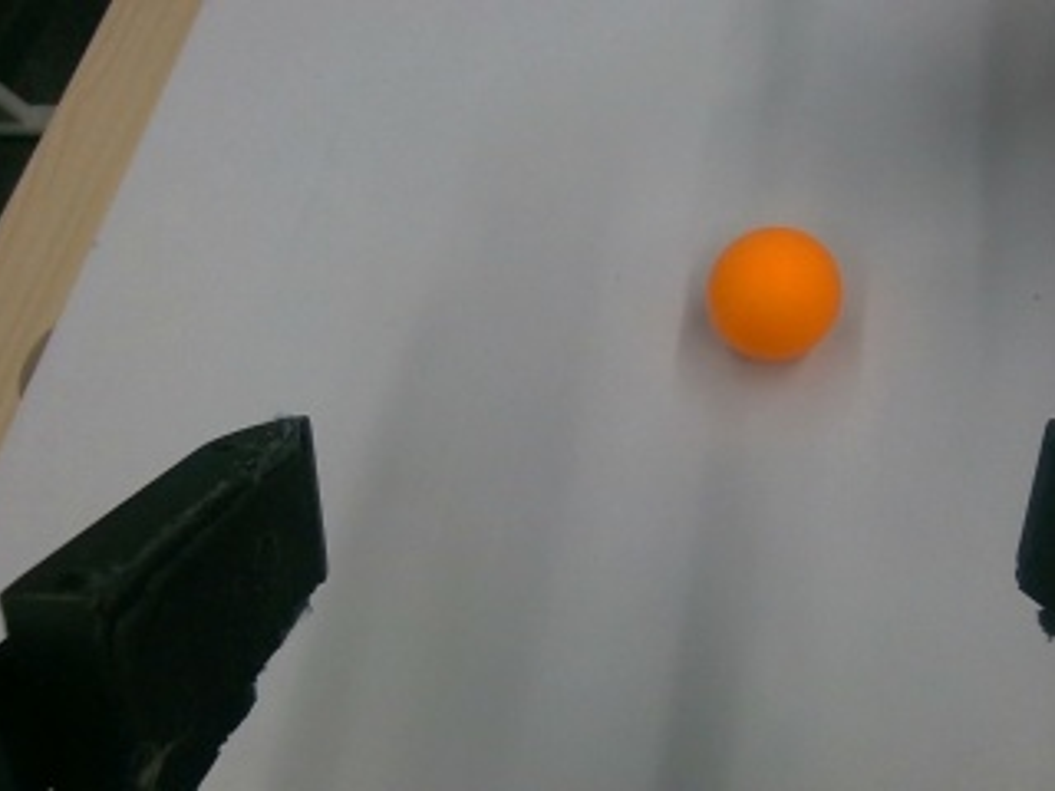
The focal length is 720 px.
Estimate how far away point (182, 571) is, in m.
0.061
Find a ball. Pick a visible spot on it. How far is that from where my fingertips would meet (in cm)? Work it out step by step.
Where the fingertips would meet: at (667, 443), depth ≈ 11.4 cm
Ball: at (776, 294), depth ≈ 20.5 cm
Ahead = object depth - fingertip depth = 20.5 - 11.4 = 9.1 cm
Right of the fingertips ≈ 3.9 cm
Down from the fingertips ≈ -3.6 cm
Total distance = √(ahead² + right² + down²) = √(9.1² + 3.9² + (-3.6)²) = 10.5 cm
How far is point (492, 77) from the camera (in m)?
0.306
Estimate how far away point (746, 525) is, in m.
0.220
